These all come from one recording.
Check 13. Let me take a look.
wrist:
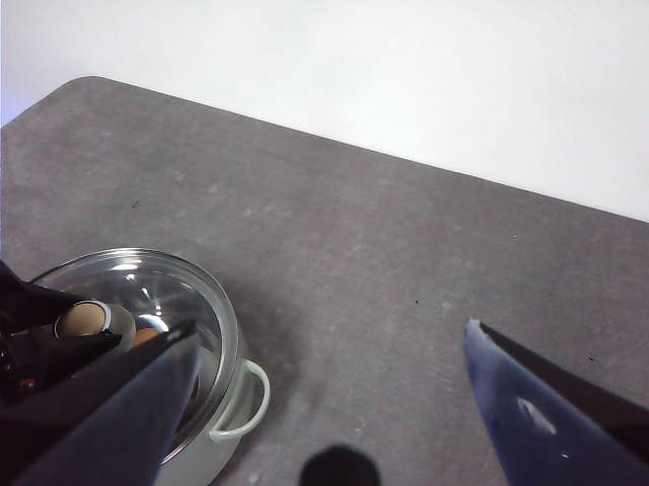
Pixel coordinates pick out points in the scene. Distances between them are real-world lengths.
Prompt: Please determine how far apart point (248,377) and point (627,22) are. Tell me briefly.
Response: approx 59.8 cm

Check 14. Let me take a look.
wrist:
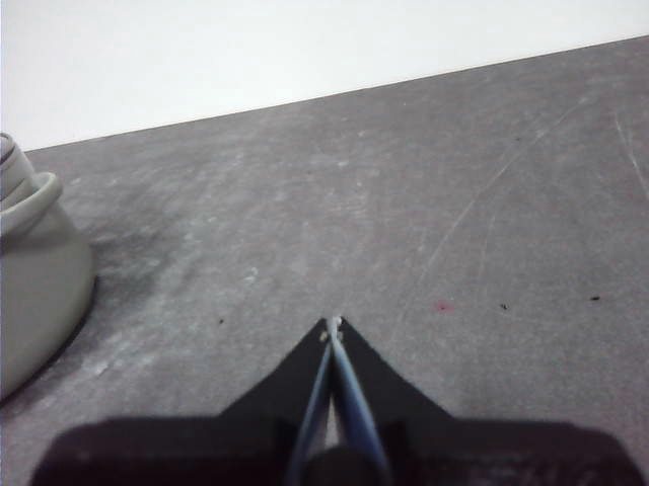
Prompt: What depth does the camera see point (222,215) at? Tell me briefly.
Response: Roughly 47.6 cm from the viewpoint.

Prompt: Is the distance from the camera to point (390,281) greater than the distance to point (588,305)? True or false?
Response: True.

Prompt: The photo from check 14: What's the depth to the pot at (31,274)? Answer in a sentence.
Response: I'd say 29.8 cm.

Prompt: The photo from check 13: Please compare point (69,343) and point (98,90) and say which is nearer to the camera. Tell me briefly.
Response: Should be point (69,343).

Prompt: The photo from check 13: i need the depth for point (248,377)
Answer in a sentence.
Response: It's about 43.3 cm away.

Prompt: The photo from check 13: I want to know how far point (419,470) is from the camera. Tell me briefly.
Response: Close to 48.6 cm.

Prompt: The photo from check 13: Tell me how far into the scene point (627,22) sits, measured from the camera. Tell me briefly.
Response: Roughly 55.0 cm.

